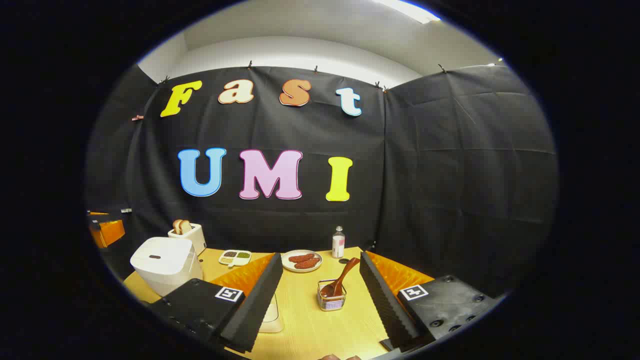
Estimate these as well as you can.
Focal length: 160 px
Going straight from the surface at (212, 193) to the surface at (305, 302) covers 777 millimeters.
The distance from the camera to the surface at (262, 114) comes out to 861 millimeters.
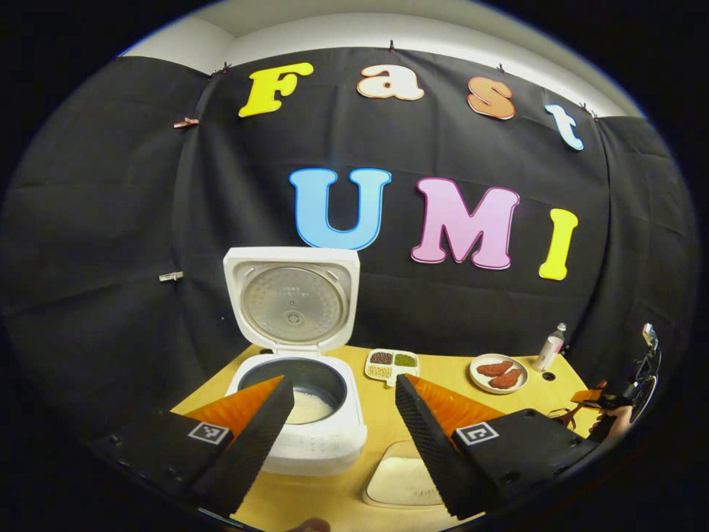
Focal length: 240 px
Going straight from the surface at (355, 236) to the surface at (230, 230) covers 470 millimeters.
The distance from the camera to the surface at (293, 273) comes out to 396 millimeters.
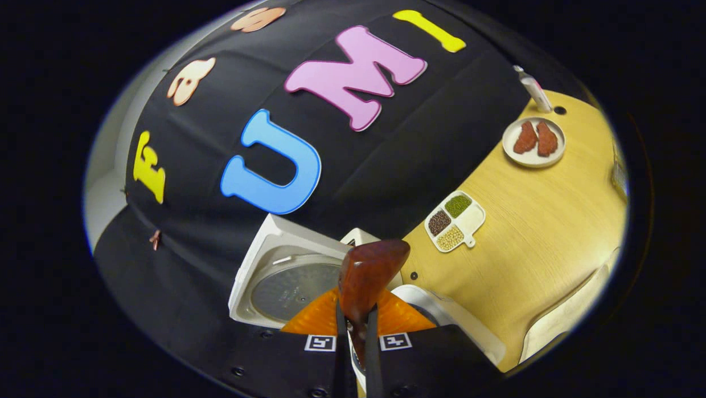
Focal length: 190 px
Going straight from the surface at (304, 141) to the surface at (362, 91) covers 237 millimeters.
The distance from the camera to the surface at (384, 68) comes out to 412 millimeters.
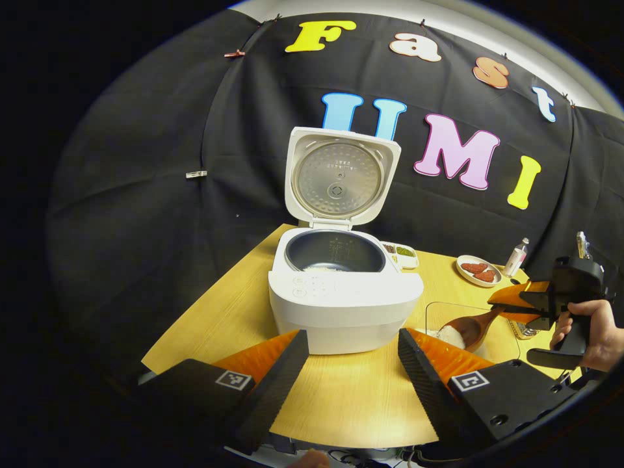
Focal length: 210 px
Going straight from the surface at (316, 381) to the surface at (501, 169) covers 1049 millimeters.
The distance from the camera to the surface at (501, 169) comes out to 571 millimeters.
